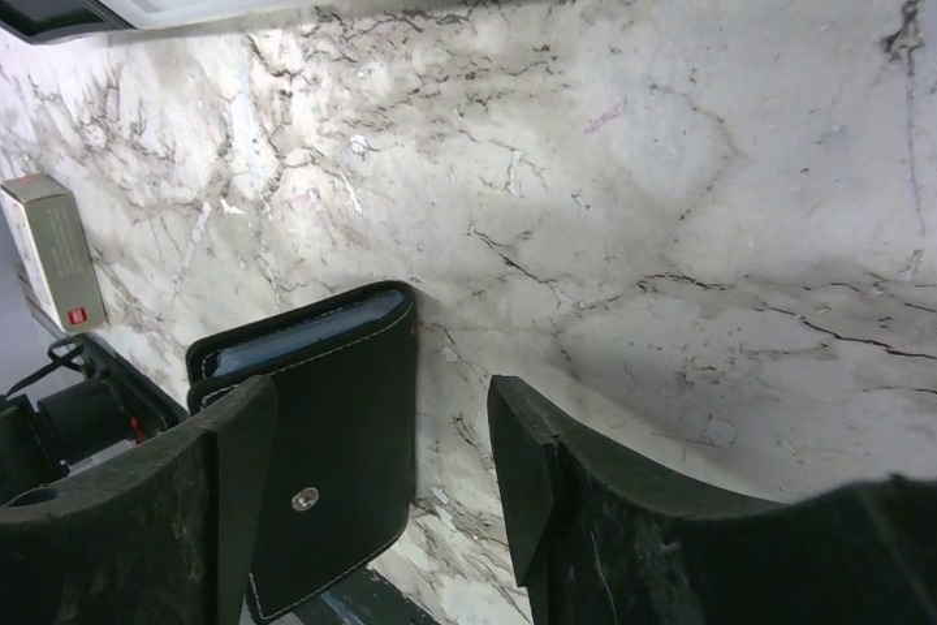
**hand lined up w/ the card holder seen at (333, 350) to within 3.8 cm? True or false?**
True.

